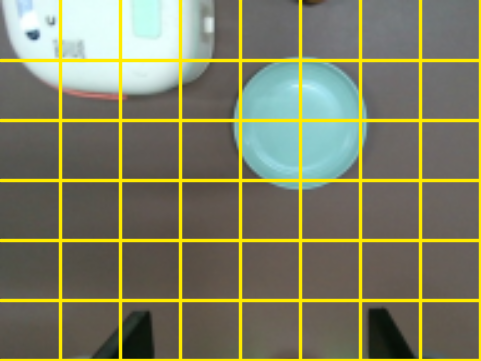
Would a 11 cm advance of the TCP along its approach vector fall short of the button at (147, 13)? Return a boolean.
True

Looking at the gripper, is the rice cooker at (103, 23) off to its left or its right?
left

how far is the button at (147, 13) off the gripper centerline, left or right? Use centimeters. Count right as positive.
-12.6

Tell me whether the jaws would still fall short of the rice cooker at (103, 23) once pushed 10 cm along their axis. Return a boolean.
True

